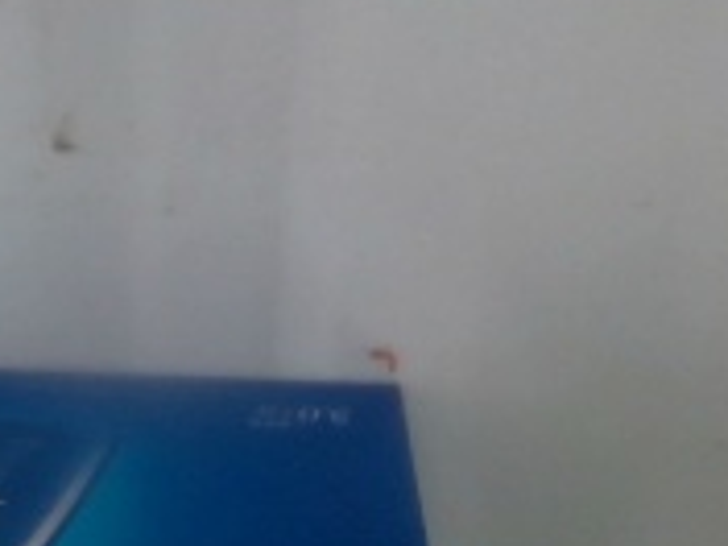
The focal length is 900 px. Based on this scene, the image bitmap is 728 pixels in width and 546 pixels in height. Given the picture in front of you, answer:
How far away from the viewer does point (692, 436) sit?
1.124 ft

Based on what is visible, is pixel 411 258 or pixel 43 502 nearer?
pixel 43 502

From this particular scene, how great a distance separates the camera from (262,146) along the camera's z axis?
0.30 metres

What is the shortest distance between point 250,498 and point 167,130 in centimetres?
12.7

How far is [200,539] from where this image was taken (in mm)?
227

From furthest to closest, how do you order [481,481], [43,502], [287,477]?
[481,481] > [287,477] > [43,502]

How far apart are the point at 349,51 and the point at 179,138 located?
6.4cm

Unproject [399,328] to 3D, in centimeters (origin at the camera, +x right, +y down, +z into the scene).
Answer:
(1.1, 2.0, 32.5)

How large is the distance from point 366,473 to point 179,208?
11.1cm

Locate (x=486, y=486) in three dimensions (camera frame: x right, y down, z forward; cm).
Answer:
(4.4, 7.9, 34.5)

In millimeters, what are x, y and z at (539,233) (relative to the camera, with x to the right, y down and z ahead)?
(58, -14, 317)

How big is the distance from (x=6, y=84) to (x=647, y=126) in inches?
8.46

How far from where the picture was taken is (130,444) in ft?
0.90

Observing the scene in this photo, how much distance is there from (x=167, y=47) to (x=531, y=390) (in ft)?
0.58

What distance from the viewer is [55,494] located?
243 millimetres

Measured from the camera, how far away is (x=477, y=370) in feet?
1.09

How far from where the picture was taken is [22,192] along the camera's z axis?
0.994 feet

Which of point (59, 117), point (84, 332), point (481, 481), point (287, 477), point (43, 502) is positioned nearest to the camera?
point (43, 502)

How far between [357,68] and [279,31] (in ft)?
0.09

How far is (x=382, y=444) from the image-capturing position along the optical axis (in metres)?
0.29

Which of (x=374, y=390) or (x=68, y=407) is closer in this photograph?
(x=68, y=407)

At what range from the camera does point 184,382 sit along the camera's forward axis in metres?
0.32

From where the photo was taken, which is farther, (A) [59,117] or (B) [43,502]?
(A) [59,117]
